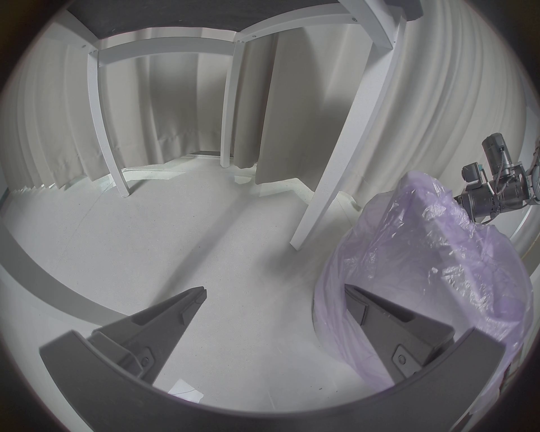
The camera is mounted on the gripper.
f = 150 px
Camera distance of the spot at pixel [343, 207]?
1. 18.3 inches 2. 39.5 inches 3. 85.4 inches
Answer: 1
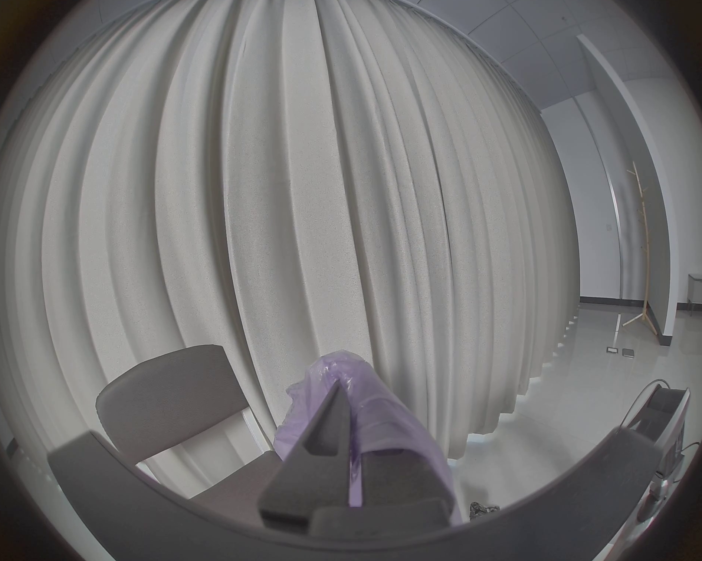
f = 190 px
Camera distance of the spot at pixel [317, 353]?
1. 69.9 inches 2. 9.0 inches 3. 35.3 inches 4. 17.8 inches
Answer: 4
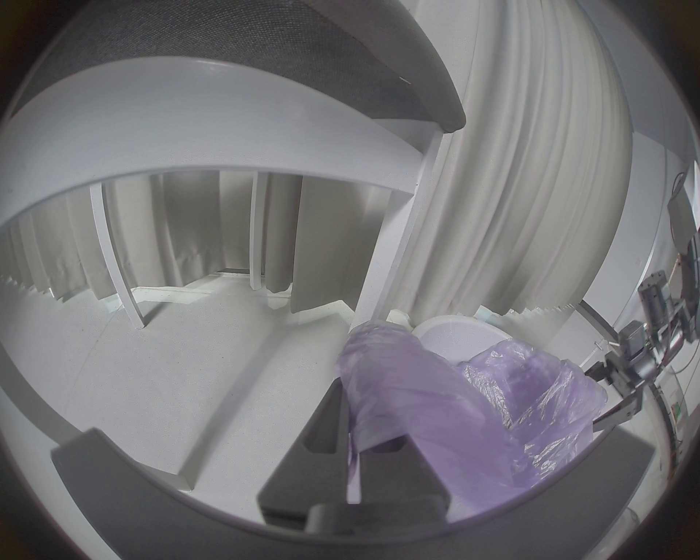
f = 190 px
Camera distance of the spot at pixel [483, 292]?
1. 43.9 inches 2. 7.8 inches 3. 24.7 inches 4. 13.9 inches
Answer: 3
